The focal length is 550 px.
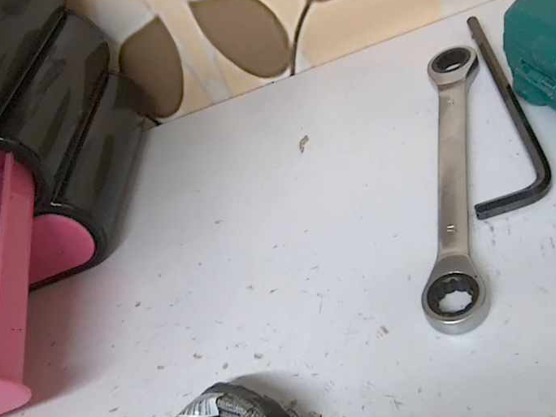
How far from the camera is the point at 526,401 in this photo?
227mm

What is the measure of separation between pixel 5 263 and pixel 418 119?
0.949ft

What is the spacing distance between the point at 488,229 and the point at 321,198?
0.405ft

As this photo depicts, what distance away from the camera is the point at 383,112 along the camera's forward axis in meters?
0.425

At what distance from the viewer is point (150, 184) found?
0.506m

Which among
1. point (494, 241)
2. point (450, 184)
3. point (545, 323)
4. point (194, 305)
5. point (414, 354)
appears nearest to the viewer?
point (545, 323)

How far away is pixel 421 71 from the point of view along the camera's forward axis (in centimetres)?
44.1

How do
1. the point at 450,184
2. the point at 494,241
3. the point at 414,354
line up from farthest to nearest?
1. the point at 450,184
2. the point at 494,241
3. the point at 414,354

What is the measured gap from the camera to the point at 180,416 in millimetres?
265

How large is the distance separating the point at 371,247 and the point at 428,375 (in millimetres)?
93

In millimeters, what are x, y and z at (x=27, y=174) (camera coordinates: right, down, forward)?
(-172, -20, 393)

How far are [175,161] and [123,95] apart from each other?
8.5cm

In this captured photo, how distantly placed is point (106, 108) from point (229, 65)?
12.2 cm

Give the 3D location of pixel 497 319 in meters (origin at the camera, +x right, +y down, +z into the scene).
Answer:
(0.109, 0.052, 0.261)

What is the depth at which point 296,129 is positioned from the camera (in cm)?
46.3

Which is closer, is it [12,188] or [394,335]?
[394,335]

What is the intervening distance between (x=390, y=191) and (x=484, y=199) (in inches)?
2.53

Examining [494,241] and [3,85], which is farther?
[3,85]

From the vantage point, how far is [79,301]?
429 millimetres

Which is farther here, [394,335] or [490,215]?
[490,215]

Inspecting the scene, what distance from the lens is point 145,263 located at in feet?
1.397

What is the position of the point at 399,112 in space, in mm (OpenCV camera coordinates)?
(93, -66, 415)

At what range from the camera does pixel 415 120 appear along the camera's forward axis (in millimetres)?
400
